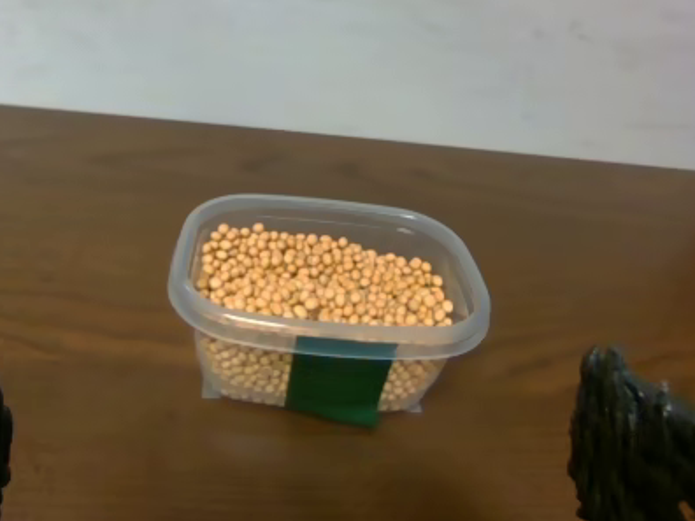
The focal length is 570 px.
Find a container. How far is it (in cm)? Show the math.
Location: (255, 341)
Endpoints: (169, 292), (488, 315)
Apparent size = sqrt((488 - 169)**2 + (315 - 292)**2) = 320 px
True size ~ 15.1 cm
Depth = focal length * true size / apparent size = 570 * 15.1 / 320 = 26.9 cm
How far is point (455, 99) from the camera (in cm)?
60.7
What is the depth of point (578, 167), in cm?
59.8
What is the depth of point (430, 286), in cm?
31.4
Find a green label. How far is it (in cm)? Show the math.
Location: (337, 381)
Endpoints: (292, 369), (382, 385)
Apparent size = sqrt((382 - 292)**2 + (385 - 369)**2) = 91 px
True size ~ 4.5 cm
Depth = focal length * true size / apparent size = 570 * 4.5 / 91 = 28.2 cm
